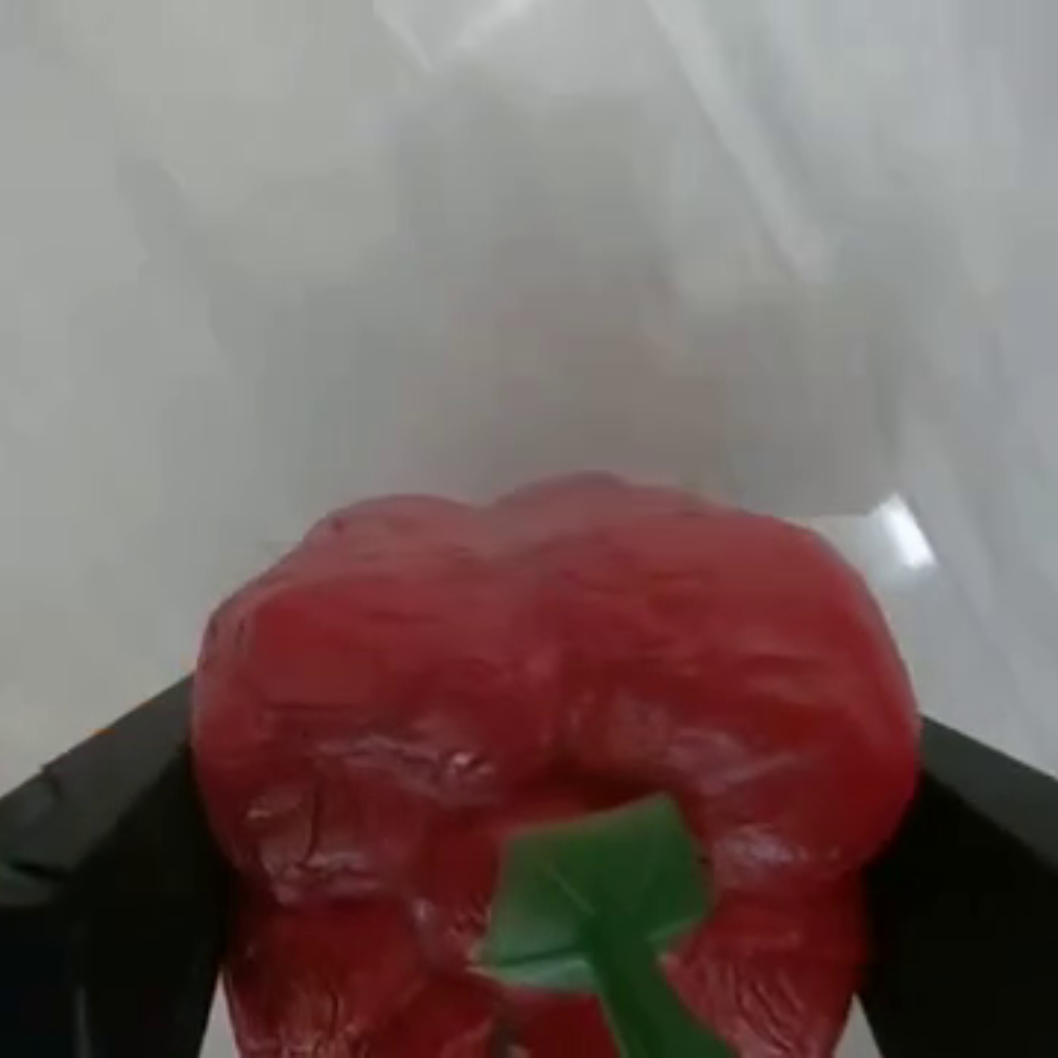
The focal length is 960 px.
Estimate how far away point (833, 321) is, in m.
0.144
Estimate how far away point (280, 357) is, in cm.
15.4
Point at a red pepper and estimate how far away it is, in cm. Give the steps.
Location: (598, 645)
Endpoints: (198, 769), (915, 763)
Apparent size = sqrt((915 - 198)^2 + (769 - 763)^2) = 717 px
True size ≈ 5.7 cm
Depth = focal length * true size / apparent size = 960 * 5.7 / 717 = 7.6 cm
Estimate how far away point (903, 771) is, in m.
0.075
